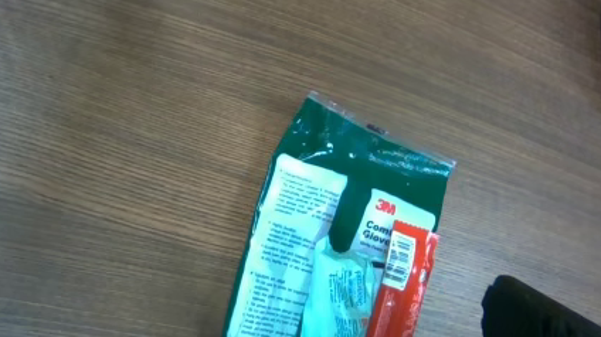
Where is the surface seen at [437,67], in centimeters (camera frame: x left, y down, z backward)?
(-10.4, -7.9, -36.8)

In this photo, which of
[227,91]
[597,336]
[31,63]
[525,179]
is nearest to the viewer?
[597,336]

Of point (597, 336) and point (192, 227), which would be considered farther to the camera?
point (192, 227)

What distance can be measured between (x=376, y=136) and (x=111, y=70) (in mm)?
187

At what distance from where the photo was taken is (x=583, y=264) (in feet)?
1.385

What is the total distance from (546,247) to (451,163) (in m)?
0.115

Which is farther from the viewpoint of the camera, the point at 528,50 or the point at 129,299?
the point at 528,50

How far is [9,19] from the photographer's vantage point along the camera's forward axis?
0.817 feet

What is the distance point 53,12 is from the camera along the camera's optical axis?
10.19 inches

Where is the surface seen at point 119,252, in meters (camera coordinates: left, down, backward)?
(0.111, 0.052, -0.273)

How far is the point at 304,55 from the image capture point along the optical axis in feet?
1.062

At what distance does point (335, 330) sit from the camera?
282mm

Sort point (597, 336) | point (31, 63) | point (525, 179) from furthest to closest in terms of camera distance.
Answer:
point (525, 179)
point (31, 63)
point (597, 336)

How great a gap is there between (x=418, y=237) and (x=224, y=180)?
0.127 meters

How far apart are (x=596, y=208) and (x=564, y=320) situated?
16.07 inches

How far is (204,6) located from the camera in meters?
0.296

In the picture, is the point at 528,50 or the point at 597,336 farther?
the point at 528,50

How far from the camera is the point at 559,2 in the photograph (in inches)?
16.43

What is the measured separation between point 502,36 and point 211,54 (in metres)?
0.245

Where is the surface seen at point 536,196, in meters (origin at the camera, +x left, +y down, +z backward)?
(-0.191, 0.022, -0.404)

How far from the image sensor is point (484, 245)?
1.252 ft

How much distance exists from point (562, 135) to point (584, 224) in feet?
0.258

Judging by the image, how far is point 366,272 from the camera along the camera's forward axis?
28.7cm
